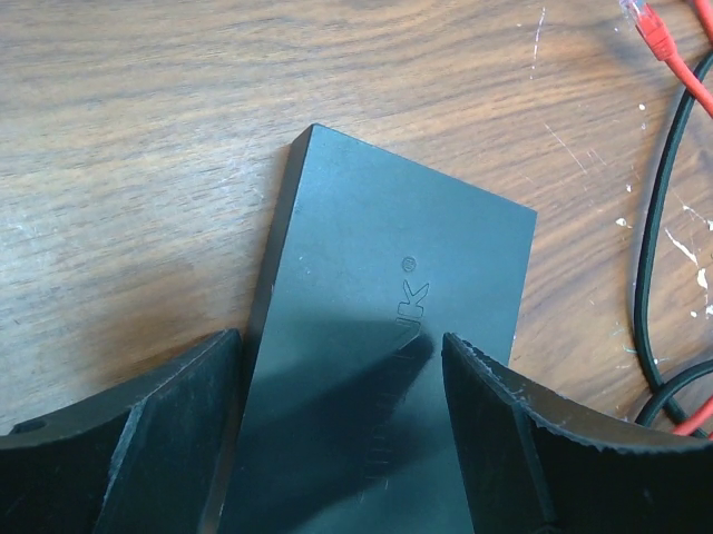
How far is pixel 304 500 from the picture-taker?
0.446ft

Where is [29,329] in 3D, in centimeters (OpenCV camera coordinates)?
(-9.9, 1.8, 12.7)

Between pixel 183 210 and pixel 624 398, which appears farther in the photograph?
pixel 624 398

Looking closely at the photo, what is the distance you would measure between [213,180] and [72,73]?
0.165 ft

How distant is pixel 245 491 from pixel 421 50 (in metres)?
0.18

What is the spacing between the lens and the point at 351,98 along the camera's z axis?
169mm

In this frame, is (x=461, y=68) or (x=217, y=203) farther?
(x=461, y=68)

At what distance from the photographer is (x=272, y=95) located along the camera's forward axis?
0.513ft

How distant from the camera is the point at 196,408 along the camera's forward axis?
11.0cm

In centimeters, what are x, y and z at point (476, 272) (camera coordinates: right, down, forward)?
(4.2, 0.1, 16.3)

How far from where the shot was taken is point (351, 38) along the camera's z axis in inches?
6.65

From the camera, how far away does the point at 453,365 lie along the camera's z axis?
13.2 centimetres

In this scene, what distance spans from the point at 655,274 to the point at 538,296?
0.09 m

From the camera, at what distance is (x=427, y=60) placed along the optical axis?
7.22 inches

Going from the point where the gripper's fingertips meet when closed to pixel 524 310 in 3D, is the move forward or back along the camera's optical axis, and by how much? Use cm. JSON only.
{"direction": "forward", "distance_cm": 6.0}

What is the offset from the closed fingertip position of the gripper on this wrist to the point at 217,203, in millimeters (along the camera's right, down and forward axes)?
(-42, -48, 1)

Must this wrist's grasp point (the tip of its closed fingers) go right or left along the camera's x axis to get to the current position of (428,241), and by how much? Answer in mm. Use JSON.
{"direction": "right", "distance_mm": 31}

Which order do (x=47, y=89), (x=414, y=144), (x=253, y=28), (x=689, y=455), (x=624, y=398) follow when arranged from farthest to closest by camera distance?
(x=624, y=398)
(x=414, y=144)
(x=253, y=28)
(x=47, y=89)
(x=689, y=455)

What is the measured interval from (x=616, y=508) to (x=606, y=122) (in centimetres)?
22.9

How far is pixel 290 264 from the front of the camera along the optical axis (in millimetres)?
135

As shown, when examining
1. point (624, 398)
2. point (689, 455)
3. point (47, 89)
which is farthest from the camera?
point (624, 398)

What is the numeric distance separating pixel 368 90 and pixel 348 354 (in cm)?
10.4

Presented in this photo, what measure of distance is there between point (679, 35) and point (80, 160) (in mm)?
320

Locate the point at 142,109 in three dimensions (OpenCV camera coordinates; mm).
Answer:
(-72, -52, 139)

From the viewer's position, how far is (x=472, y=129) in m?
0.19

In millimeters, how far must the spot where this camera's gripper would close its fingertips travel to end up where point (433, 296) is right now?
37
